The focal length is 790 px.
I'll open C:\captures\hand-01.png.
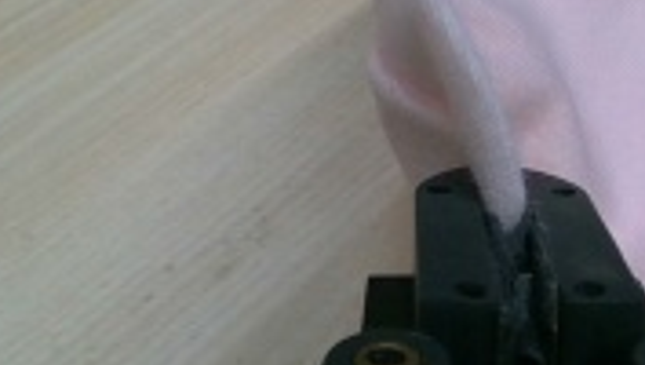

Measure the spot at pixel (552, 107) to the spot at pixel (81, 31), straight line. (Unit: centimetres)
roughly 10.9 centimetres
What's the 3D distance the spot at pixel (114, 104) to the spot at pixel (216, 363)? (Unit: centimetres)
Estimated: 6.1 centimetres.
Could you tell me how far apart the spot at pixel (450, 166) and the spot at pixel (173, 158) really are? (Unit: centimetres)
About 7.1 centimetres apart.
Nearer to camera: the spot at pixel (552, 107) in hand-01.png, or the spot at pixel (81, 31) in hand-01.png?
the spot at pixel (552, 107) in hand-01.png
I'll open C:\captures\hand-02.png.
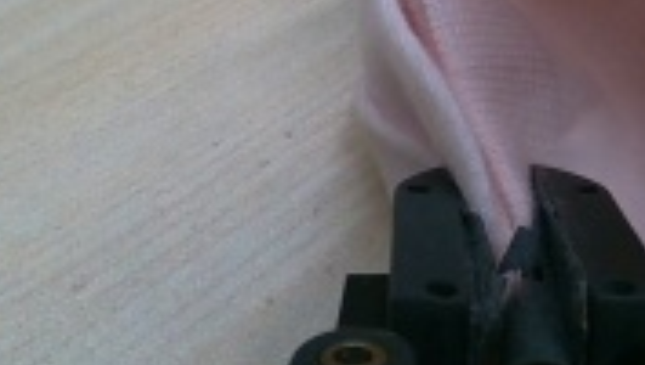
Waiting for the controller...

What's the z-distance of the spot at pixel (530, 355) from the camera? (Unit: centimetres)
Its depth is about 7.1 centimetres.
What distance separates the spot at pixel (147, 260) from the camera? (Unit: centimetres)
Roughly 11.5 centimetres from the viewpoint.
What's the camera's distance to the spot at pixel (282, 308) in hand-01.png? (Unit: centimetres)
14.8 centimetres, roughly.
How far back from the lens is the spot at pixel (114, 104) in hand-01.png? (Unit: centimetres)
The spot at pixel (114, 104) in hand-01.png sits about 17.1 centimetres away.
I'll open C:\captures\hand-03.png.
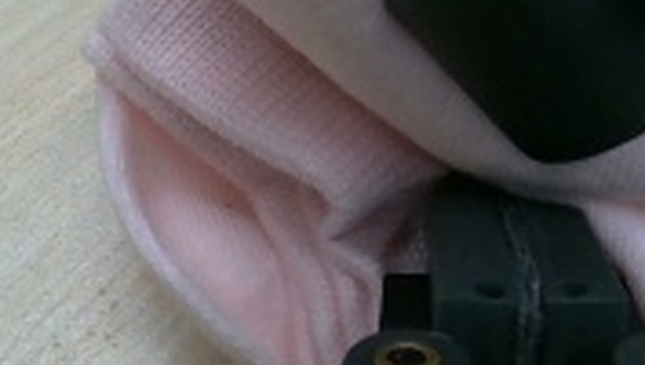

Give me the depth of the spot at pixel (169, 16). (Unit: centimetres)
Depth: 8.7 centimetres.
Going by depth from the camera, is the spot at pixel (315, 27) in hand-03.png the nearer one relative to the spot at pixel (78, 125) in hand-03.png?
Yes
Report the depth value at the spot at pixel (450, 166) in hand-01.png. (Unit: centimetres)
The camera is 11.2 centimetres from the spot at pixel (450, 166) in hand-01.png.
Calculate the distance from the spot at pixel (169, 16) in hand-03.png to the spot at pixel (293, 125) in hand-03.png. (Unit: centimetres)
Around 1.7 centimetres.
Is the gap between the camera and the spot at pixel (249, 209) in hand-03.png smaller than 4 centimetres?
No
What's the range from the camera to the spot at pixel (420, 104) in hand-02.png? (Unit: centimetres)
The camera is 9.3 centimetres from the spot at pixel (420, 104) in hand-02.png.
